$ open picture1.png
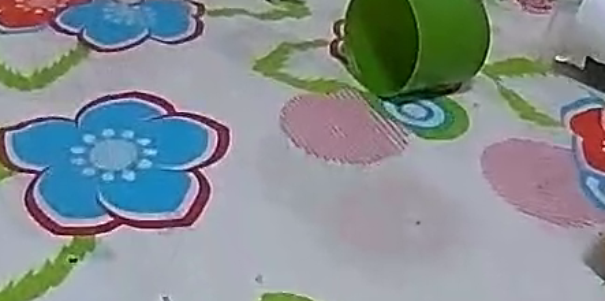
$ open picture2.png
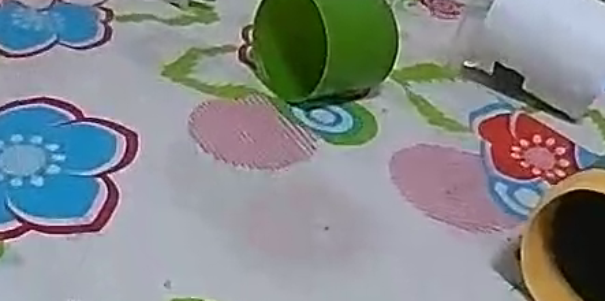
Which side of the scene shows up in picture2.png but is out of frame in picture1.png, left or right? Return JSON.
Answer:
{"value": "right"}
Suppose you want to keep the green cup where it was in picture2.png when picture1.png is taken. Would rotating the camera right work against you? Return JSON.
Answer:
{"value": "no"}
